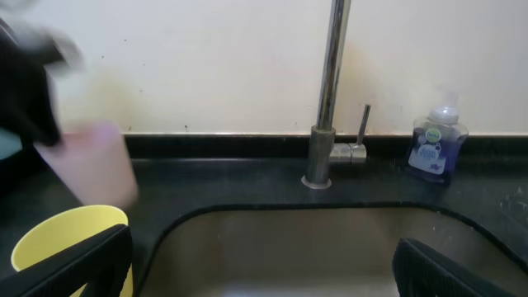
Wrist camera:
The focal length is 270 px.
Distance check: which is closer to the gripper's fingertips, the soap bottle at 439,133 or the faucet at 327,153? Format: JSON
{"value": "faucet"}
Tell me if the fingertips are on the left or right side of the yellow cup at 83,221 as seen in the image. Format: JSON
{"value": "right"}
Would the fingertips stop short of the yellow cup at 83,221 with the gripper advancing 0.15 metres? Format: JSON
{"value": false}
